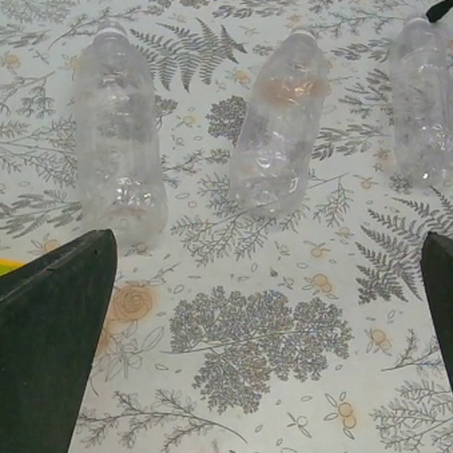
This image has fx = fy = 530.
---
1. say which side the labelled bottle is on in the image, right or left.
right
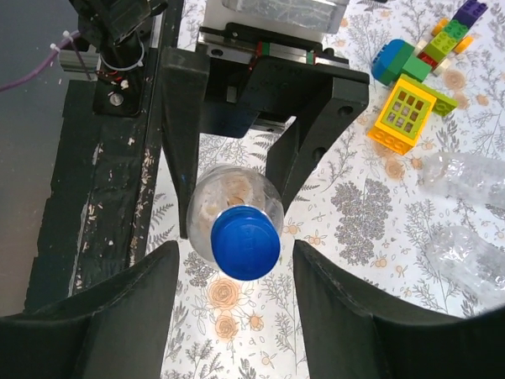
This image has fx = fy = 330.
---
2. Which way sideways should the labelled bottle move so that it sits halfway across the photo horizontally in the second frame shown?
left
